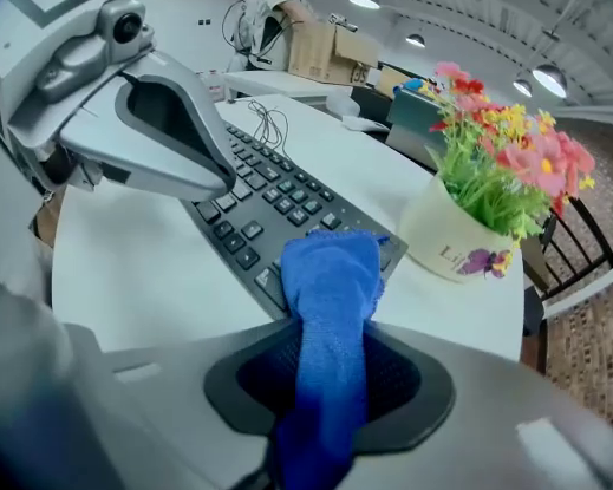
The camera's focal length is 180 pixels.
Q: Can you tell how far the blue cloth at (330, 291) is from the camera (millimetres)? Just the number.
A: 101
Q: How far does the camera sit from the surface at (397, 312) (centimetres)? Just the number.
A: 15
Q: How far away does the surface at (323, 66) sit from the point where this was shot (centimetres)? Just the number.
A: 65
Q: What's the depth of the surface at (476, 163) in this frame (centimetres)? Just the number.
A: 11
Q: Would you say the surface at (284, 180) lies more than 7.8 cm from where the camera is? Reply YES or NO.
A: YES
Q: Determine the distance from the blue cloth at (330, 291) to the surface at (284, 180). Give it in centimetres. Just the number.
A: 14
